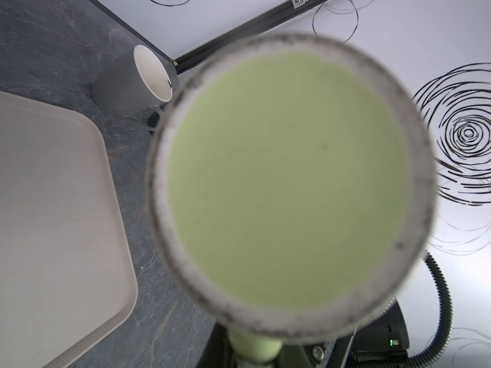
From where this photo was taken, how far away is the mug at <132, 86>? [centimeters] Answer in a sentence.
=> The mug at <132, 86> has a depth from the camera of 31.5cm.
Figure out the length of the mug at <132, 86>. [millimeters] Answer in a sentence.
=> The length of the mug at <132, 86> is about 118mm.
